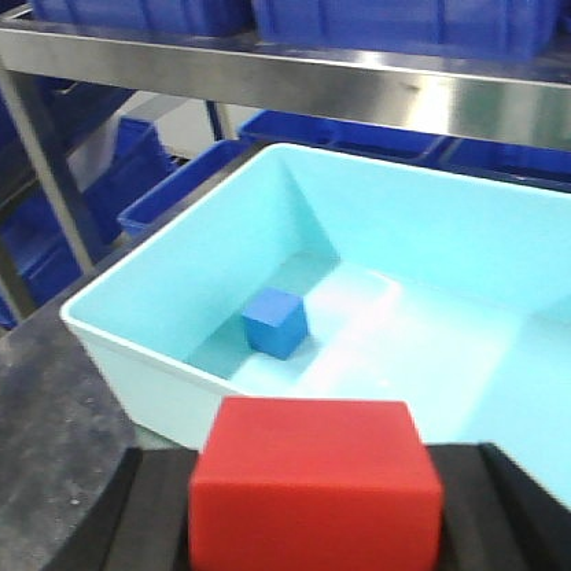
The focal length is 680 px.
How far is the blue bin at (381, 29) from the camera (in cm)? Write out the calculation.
Real span ≈ 31.2 cm
Endpoints: (258, 29), (555, 29)
Apparent span = 555 − 258 = 297 px
Depth = focal length × real span / apparent span = 680 × 31.2 / 297 = 71.4 cm
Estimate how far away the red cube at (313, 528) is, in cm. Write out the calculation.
Real span ≈ 3.3 cm
Endpoints: (190, 528), (439, 528)
Apparent span = 439 − 190 = 249 px
Depth = focal length × real span / apparent span = 680 × 3.3 / 249 = 9.0 cm
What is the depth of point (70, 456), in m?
0.458
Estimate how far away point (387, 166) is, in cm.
49.8
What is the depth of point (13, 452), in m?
0.467
